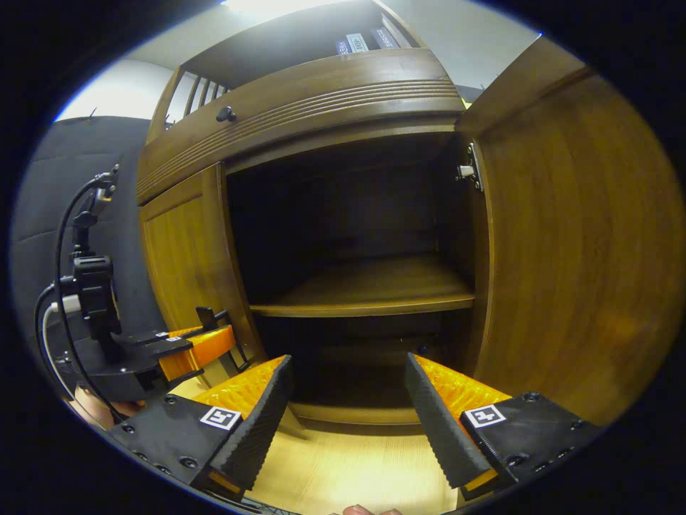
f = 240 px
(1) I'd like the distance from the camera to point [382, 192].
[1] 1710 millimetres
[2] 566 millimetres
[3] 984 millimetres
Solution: [2] 566 millimetres
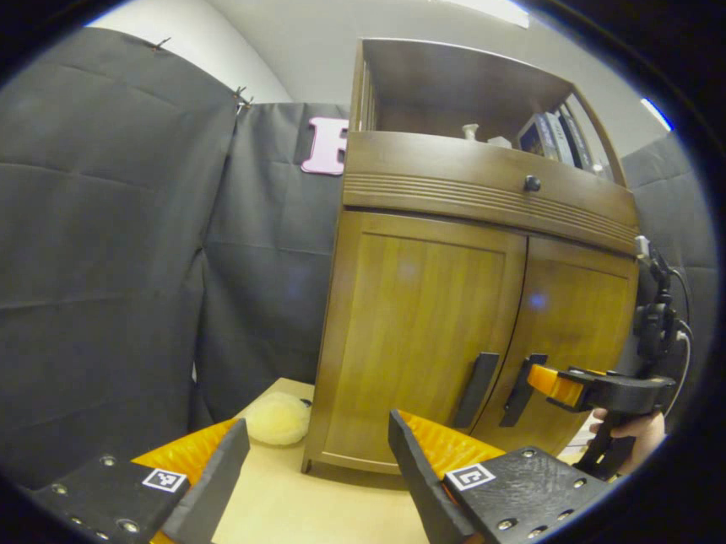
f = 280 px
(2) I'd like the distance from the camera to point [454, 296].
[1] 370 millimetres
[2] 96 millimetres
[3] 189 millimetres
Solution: [1] 370 millimetres
